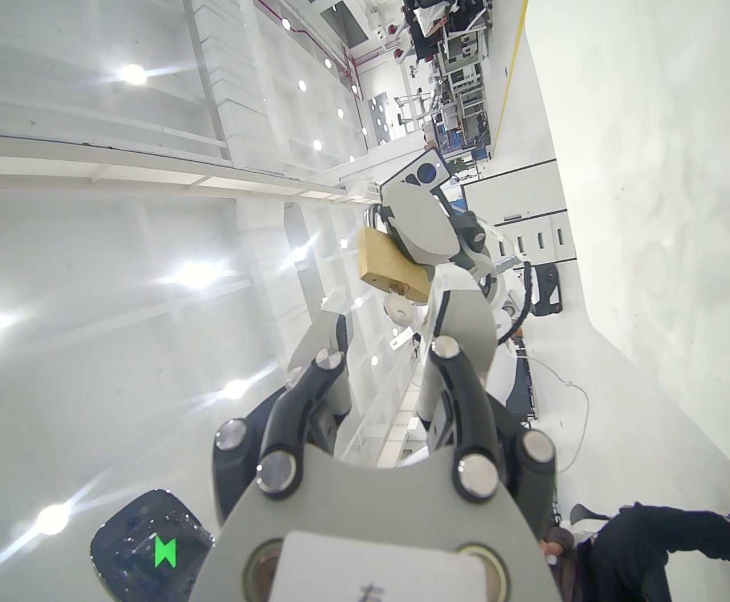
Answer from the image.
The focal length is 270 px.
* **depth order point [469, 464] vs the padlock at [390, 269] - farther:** The padlock at [390, 269]
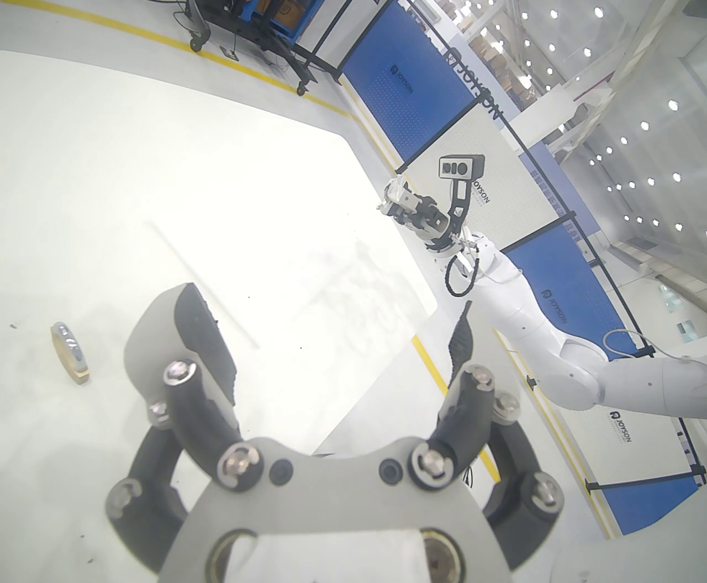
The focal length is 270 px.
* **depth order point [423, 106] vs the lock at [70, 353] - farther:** Point [423, 106]
